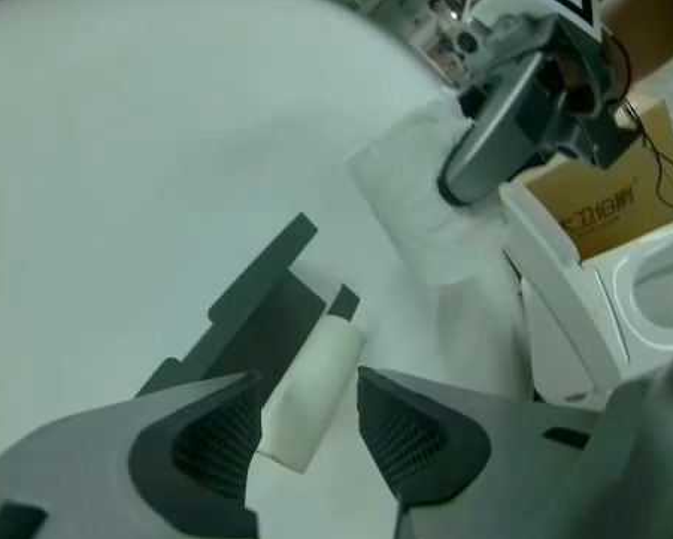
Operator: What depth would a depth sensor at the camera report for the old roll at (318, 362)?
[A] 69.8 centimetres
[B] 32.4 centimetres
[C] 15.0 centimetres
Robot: C
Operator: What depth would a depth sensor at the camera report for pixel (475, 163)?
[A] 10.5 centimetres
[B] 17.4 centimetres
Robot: A
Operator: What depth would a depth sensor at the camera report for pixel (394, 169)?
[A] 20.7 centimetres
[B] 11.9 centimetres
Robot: B
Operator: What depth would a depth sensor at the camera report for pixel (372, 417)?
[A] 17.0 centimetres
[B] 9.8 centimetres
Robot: B
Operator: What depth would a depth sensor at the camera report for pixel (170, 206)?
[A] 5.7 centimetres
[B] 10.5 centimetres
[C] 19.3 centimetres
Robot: C
